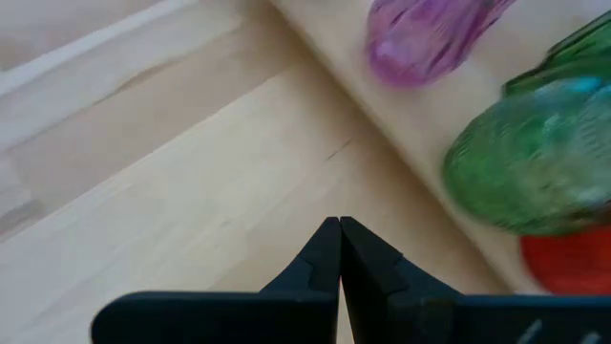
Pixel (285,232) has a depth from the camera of 21 centimetres.
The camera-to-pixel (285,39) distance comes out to 24 centimetres.
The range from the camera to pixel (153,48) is 22 centimetres.
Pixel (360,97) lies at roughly 20 centimetres from the camera.
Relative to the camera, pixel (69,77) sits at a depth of 20 centimetres.
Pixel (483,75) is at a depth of 23 centimetres.
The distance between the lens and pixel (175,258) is 19 centimetres.
